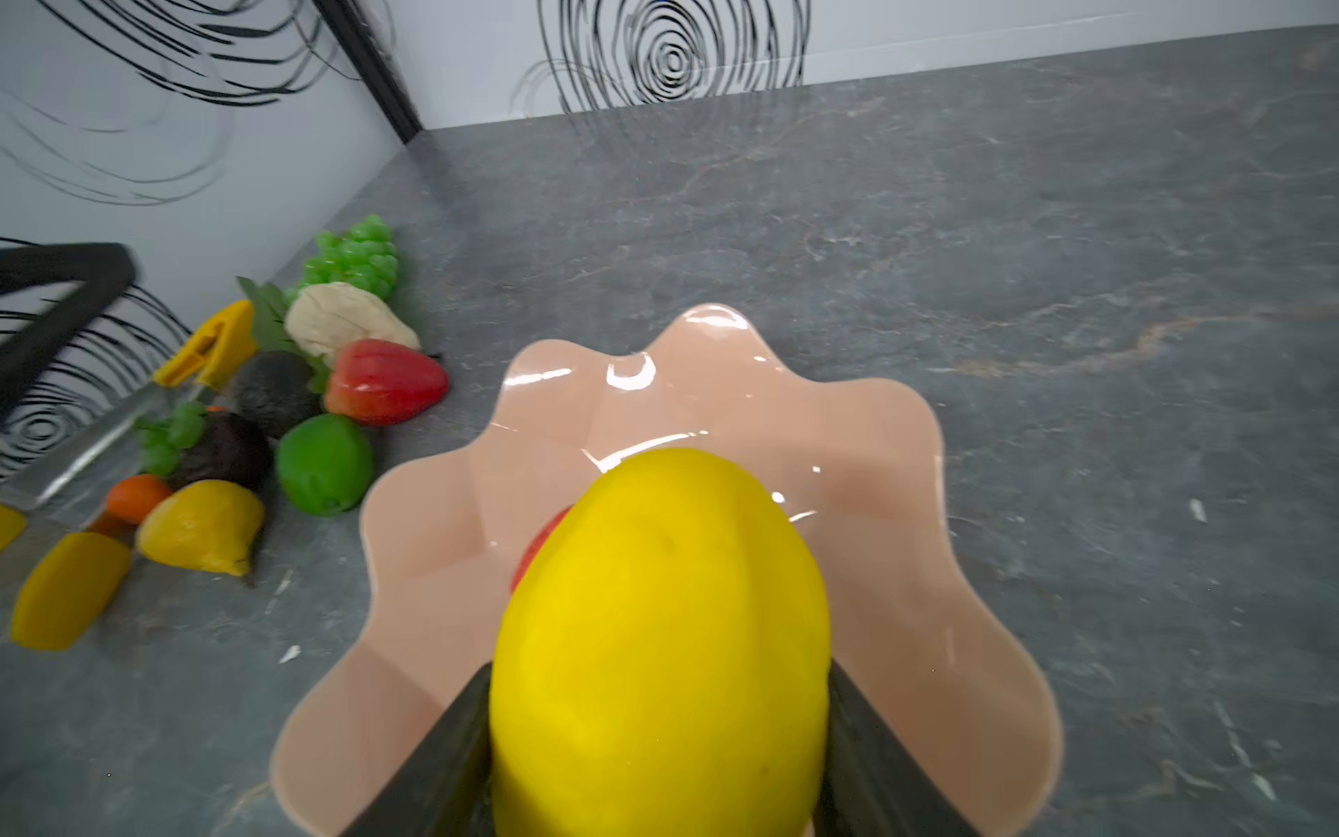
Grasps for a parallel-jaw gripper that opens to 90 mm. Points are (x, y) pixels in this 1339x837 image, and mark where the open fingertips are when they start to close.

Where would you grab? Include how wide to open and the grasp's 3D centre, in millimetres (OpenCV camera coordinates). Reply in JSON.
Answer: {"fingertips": [[203, 581], [255, 478]], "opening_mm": 67, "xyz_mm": [-271, 67, 300]}

